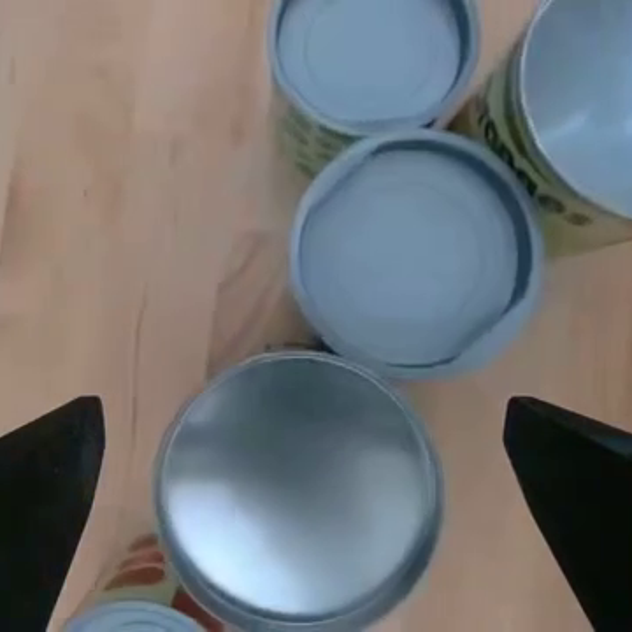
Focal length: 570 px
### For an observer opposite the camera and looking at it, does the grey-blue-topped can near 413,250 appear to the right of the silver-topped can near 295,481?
no

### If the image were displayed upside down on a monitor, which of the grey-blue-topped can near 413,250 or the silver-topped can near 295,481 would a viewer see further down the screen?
the grey-blue-topped can

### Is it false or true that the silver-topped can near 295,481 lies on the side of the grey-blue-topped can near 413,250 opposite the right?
true

